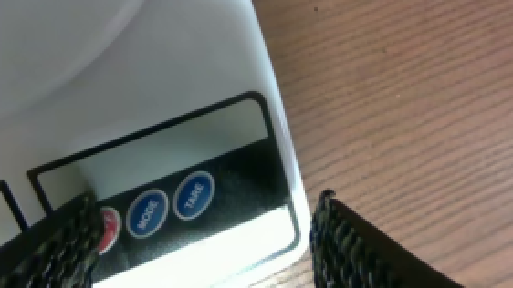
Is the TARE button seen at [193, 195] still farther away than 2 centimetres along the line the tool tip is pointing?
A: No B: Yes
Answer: A: No
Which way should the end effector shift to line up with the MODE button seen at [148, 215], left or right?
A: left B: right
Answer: A: left
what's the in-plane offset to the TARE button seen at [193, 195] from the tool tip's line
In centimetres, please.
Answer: 0.3 centimetres left and 0.2 centimetres up
